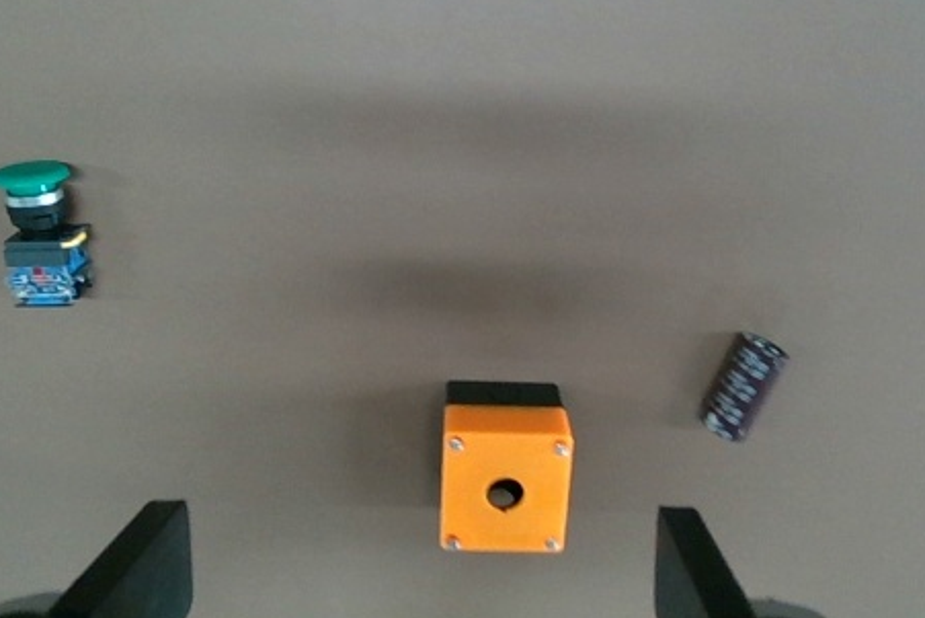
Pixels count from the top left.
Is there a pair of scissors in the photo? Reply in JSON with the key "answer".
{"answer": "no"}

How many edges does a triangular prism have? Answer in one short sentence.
A triangular prism has nine edges.

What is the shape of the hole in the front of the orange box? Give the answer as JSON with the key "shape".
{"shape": "round"}

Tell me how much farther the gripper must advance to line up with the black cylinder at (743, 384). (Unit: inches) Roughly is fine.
12 inches

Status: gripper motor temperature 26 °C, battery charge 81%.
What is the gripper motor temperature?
26 °C

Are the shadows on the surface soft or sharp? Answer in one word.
Soft

